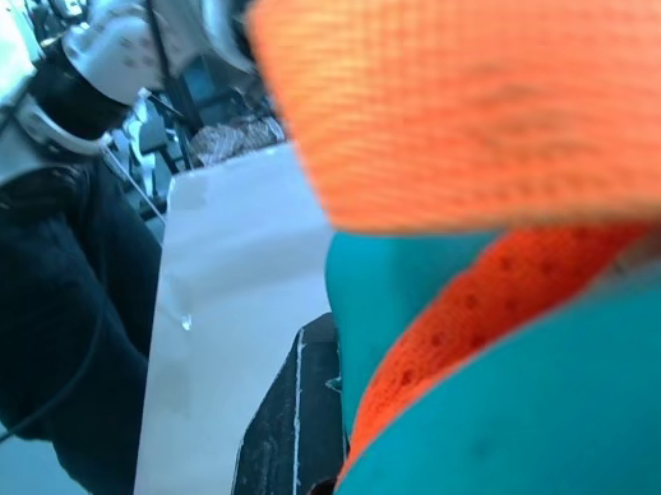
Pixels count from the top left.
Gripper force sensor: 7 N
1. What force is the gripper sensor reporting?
The gripper force sensor reports 7 N.
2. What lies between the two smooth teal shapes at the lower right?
A strip of orange-red material with small dark dots lies between them.
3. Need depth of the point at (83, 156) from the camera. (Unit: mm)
357 millimetres
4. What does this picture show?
A close-up from a gripper camera shows bright orange textured material by smooth teal shapes, with a white tabletop and a cluttered room behind.
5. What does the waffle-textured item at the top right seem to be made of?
It seems to be made of woven fabric.
